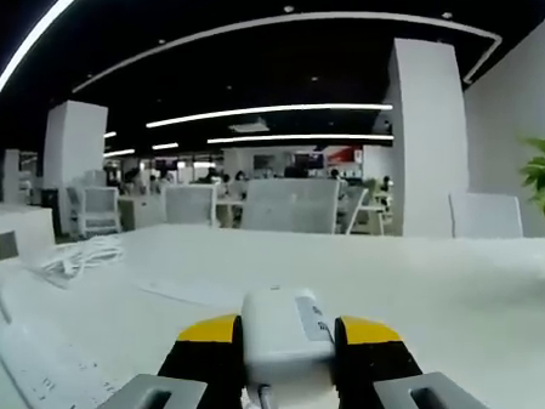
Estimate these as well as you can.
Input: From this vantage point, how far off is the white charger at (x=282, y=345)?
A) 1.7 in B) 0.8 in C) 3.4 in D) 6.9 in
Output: C
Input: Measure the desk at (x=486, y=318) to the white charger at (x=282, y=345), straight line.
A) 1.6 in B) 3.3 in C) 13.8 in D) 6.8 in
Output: C
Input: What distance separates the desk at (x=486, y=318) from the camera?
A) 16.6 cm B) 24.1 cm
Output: B
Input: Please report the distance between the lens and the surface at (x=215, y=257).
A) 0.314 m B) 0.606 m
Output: B
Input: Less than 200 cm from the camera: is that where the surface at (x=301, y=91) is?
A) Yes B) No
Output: B
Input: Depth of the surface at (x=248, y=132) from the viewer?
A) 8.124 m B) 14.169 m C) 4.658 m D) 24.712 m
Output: C
